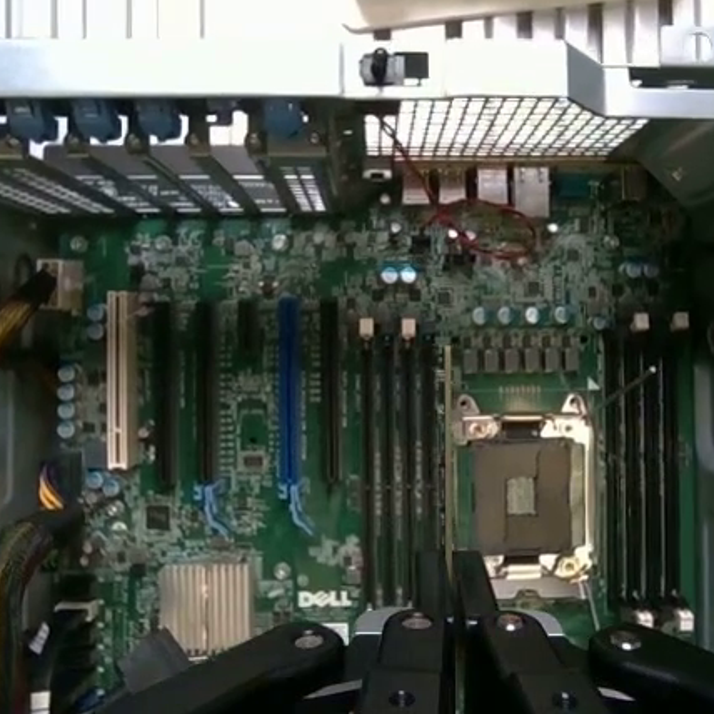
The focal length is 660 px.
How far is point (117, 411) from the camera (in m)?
0.314
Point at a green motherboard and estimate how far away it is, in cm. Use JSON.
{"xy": [307, 401], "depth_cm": 33.2}
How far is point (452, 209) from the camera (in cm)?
33.6
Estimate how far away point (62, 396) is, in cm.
31.8
